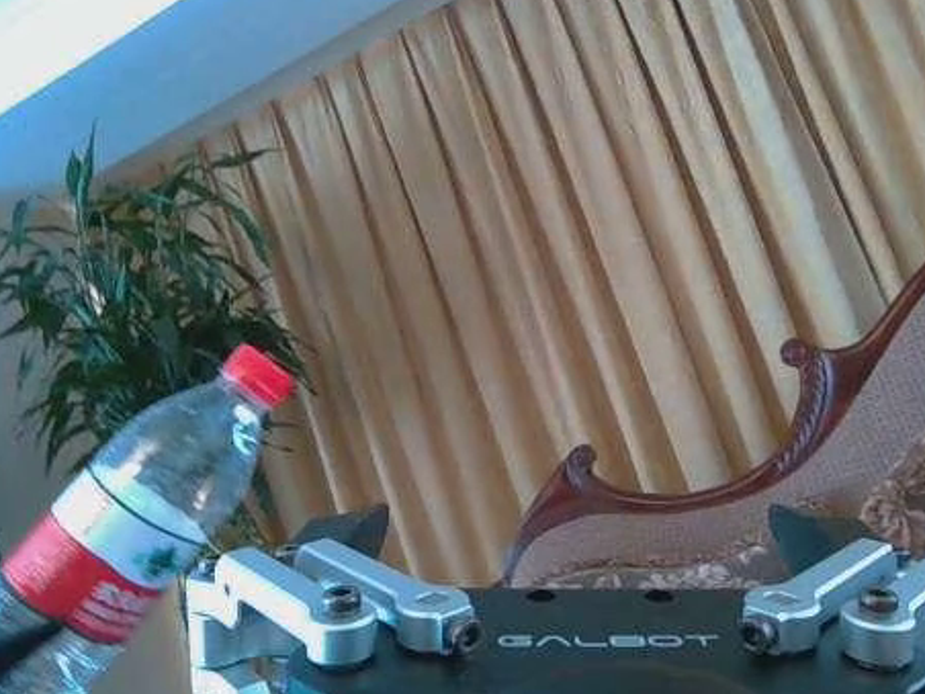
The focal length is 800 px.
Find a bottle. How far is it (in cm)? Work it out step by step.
Pixel: (103, 547)
Edges: (42, 520), (145, 614)
Span in the image = √((145 − 42)² + (614 − 520)²) = 139 px
Real span ≈ 6.2 cm
Depth = focal length × real span / span in the image = 800 × 6.2 / 139 = 35.7 cm
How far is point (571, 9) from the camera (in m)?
2.434
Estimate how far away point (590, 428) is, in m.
2.439
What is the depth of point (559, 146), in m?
2.456
